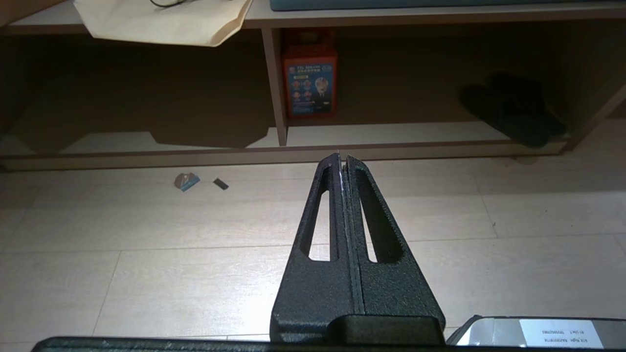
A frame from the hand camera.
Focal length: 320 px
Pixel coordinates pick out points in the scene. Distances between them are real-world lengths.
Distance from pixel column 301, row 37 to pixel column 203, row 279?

It comes to 64.5 cm.

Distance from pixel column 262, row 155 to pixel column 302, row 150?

It comes to 11.4 cm.

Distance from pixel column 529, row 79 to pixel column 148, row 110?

It comes to 116.0 cm.

